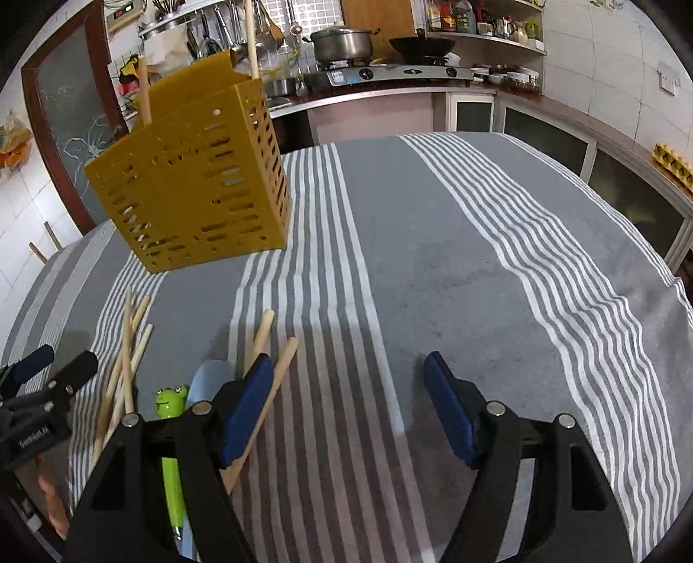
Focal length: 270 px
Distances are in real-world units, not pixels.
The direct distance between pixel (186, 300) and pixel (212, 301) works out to 2.7cm.
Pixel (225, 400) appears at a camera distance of 8.0cm.
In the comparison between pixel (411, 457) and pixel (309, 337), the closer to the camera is pixel (411, 457).
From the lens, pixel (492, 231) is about 17.9cm away.
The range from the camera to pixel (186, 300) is 17.7cm.
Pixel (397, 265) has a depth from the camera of 16.9cm.
